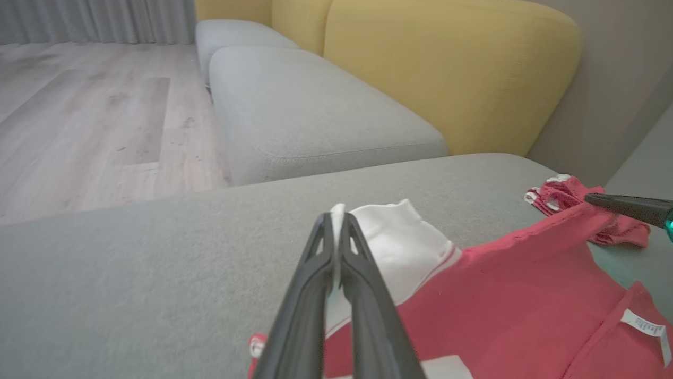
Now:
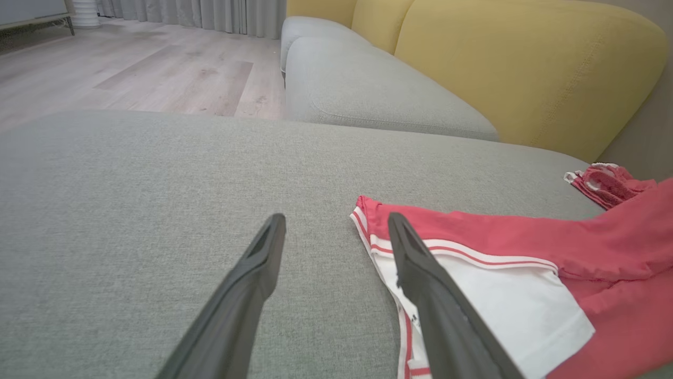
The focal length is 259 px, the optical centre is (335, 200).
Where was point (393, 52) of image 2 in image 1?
[322, 54]
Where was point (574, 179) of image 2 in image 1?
[534, 200]
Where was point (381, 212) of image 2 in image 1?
hidden
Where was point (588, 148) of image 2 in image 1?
[524, 137]
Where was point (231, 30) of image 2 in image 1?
[136, 40]
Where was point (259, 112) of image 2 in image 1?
[190, 140]
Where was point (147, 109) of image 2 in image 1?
[52, 161]
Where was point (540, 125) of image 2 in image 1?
[481, 126]
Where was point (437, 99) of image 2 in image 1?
[382, 114]
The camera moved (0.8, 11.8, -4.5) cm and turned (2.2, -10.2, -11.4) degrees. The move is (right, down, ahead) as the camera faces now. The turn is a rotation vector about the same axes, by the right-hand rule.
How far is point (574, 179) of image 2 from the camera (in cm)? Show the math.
Match in image 1: (534, 200)
Lens distortion: too large to triangulate
Depth by eye ≈ 39.5 cm
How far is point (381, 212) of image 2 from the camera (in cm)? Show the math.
Match in image 1: hidden, so can't triangulate
Depth by eye ≈ 23.2 cm
